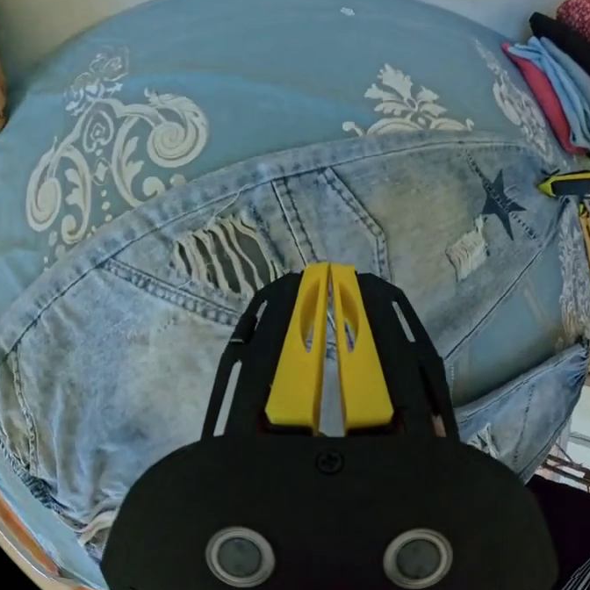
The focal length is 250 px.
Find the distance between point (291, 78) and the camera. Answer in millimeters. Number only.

226

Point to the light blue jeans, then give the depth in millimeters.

(169, 304), 200 millimetres

